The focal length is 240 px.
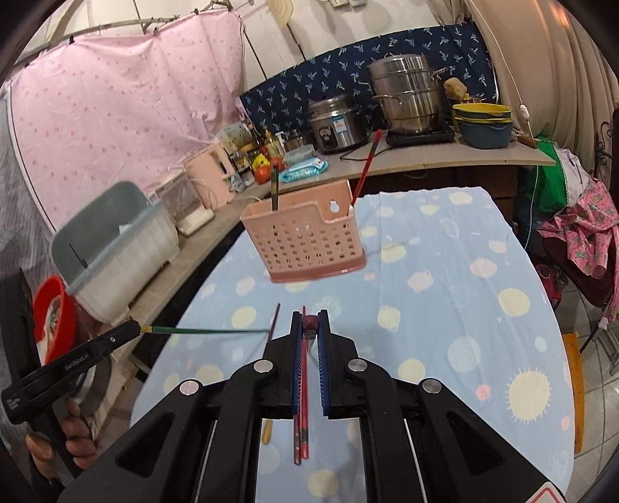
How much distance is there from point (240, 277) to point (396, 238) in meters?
0.341

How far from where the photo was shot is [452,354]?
237 mm

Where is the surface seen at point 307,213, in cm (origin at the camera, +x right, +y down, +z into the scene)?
(-0.5, -7.2, 36.1)

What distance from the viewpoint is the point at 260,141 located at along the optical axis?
123.5cm

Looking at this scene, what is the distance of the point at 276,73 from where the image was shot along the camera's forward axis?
113.2cm

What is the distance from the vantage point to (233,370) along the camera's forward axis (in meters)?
0.332

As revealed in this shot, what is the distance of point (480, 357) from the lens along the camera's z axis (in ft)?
0.708

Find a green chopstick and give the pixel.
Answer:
[205,331]

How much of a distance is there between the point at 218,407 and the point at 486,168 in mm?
930

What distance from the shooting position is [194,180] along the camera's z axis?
82.4cm

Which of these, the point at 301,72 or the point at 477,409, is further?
the point at 301,72

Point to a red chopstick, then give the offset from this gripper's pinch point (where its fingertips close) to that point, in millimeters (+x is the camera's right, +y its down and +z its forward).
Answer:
(366,170), offset (82, -172, 210)

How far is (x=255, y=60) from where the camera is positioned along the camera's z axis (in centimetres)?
109.4

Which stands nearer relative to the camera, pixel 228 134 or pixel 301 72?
pixel 301 72

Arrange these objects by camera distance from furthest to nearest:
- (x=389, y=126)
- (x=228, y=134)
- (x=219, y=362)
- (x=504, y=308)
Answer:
1. (x=228, y=134)
2. (x=389, y=126)
3. (x=219, y=362)
4. (x=504, y=308)

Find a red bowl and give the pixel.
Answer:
(54, 317)

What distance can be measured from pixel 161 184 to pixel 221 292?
53.6 centimetres

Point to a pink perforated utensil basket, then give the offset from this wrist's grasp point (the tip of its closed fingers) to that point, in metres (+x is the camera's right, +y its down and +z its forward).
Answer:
(306, 240), offset (-0.009, -0.069, 0.263)

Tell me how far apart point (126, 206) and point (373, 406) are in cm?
90.4

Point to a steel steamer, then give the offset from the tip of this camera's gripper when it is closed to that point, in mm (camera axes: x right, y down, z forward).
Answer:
[410,97], offset (361, -629, 541)

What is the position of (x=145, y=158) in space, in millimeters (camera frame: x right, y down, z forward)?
(-686, -418, 750)

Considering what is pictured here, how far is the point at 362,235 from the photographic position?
0.492m
